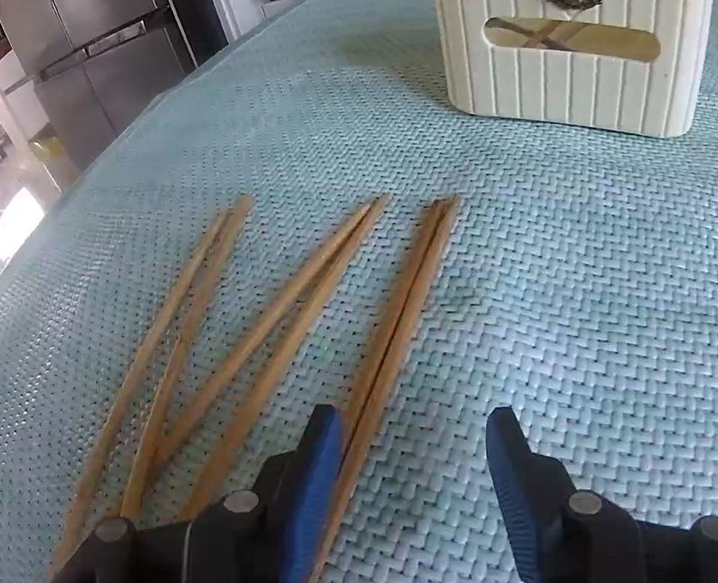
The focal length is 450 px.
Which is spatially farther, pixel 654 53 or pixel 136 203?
pixel 136 203

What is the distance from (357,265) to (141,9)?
97.9 centimetres

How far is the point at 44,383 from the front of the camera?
0.693 feet

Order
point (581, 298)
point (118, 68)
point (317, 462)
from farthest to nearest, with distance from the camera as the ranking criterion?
point (118, 68), point (581, 298), point (317, 462)

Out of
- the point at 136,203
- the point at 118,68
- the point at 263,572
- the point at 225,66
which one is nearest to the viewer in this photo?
the point at 263,572

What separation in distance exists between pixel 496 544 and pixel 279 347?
0.110 m

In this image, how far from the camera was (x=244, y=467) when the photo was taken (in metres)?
0.152

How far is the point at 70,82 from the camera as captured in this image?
105.2 cm

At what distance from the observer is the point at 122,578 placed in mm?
56

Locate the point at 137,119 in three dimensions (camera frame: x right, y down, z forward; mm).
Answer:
(-250, -188, 428)

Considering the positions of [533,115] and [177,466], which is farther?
[533,115]

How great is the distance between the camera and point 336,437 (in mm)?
111

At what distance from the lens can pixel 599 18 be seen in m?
0.174

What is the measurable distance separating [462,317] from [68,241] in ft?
1.028

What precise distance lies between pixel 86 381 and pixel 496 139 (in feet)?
0.862

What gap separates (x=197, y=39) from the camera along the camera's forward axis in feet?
2.604

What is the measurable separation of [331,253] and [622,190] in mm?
146

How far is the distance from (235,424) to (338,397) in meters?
0.042

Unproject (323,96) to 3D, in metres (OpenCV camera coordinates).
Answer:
(-0.031, -0.153, 0.331)

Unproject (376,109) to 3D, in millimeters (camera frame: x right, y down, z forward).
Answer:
(10, -127, 296)

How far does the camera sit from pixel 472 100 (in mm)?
252

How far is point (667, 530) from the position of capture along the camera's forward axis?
59 millimetres

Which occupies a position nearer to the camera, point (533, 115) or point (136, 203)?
point (533, 115)
